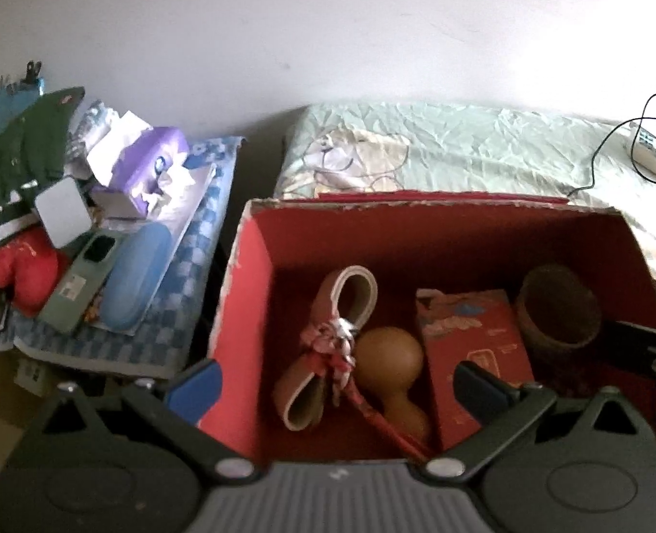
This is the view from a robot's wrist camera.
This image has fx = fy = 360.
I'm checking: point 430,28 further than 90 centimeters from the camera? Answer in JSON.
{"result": false}

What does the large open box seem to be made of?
It seems to be made of cardboard.

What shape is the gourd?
Two rounded bulbs with a narrow waist

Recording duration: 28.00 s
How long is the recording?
28.00 s

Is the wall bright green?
No, it's whitish.

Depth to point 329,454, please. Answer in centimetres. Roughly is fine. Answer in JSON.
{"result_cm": 26}

